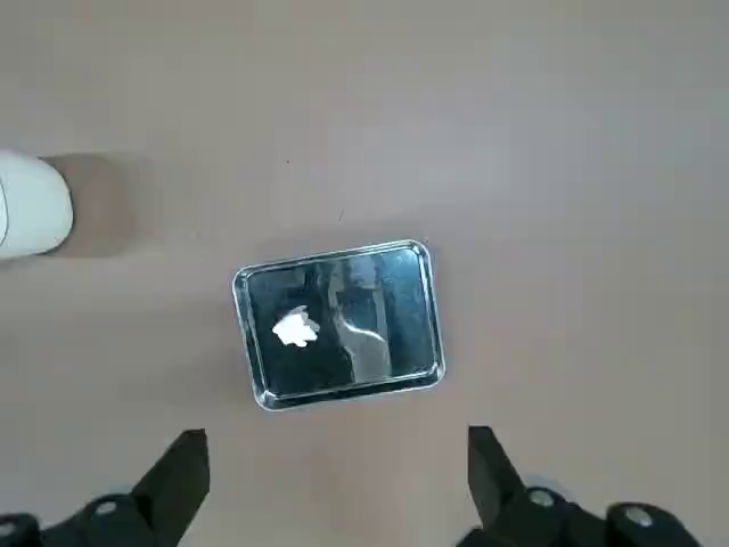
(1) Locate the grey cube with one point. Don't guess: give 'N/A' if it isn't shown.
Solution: N/A
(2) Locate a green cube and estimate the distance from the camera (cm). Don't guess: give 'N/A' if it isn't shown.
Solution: N/A
